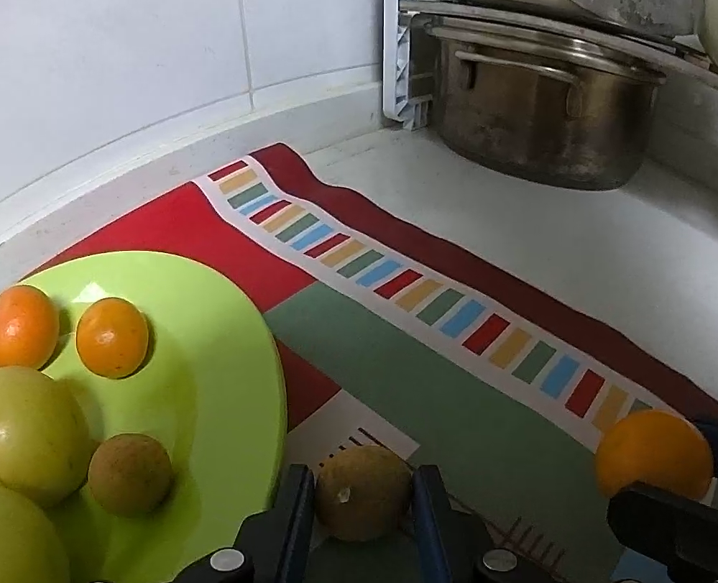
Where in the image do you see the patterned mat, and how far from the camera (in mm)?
(440, 374), 166 mm

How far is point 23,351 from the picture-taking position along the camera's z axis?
0.15 m

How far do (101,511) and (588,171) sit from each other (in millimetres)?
355

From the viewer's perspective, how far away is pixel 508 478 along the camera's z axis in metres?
0.13

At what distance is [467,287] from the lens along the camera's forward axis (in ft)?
0.68

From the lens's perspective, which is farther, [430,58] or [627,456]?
[430,58]

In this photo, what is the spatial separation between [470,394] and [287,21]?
29.8 cm

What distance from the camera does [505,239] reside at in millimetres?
245

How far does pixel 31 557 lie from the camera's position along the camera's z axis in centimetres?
7.2

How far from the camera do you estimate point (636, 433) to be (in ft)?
0.31

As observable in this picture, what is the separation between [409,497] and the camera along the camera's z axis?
114mm

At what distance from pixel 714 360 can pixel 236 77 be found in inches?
13.64

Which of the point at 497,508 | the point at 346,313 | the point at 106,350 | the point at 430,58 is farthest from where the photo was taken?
the point at 430,58

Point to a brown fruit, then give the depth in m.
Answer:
(362, 492), 0.107 m

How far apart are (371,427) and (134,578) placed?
0.09m

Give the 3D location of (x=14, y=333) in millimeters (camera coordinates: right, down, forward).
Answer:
(-148, 11, 148)

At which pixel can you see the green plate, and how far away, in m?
(231, 338), 0.159 m

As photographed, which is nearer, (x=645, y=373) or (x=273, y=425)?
(x=273, y=425)

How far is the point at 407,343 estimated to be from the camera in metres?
0.18

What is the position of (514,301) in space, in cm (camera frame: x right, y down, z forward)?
(7.3, 0.3, 20.0)
